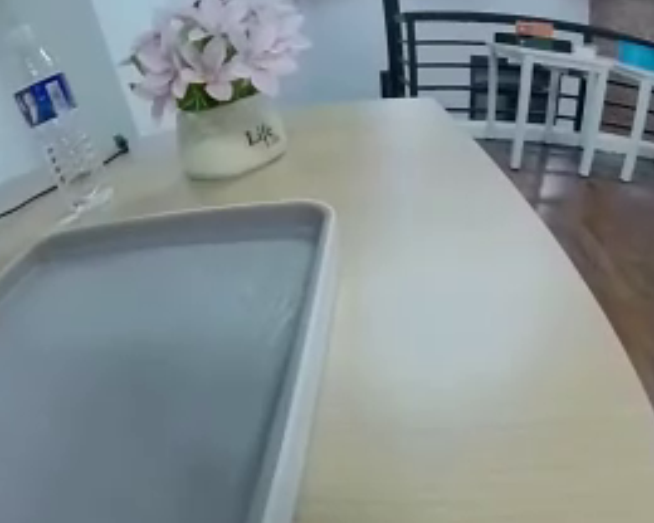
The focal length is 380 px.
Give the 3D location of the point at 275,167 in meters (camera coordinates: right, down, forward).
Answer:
(-0.056, -0.109, 0.448)

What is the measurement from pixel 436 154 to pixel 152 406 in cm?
40.2

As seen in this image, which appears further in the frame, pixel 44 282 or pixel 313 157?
pixel 313 157

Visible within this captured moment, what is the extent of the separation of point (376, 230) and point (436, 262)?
0.193 feet

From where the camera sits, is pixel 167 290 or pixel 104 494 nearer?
pixel 104 494

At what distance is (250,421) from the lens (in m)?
0.132

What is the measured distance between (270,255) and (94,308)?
0.115 m

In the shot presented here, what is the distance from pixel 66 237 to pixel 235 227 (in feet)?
0.509

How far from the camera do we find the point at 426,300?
8.72 inches

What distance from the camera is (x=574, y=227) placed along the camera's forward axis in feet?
6.552

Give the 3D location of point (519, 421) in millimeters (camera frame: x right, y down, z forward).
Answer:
(85, 62, 149)

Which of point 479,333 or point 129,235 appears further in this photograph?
point 129,235

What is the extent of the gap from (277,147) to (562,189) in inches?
98.54

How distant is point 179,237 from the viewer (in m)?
0.277

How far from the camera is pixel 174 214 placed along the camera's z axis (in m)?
0.281

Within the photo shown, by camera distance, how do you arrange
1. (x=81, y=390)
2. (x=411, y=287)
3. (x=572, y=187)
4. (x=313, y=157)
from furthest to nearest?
(x=572, y=187), (x=313, y=157), (x=411, y=287), (x=81, y=390)

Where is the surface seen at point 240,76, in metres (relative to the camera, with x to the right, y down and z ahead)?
(-0.072, -0.172, 0.349)

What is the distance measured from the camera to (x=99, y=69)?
973 millimetres

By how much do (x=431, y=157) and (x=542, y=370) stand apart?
1.008ft

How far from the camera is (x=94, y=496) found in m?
0.104

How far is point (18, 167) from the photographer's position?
0.885m

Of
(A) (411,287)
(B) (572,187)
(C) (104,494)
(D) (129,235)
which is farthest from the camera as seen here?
(B) (572,187)

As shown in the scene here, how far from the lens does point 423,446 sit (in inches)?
5.52
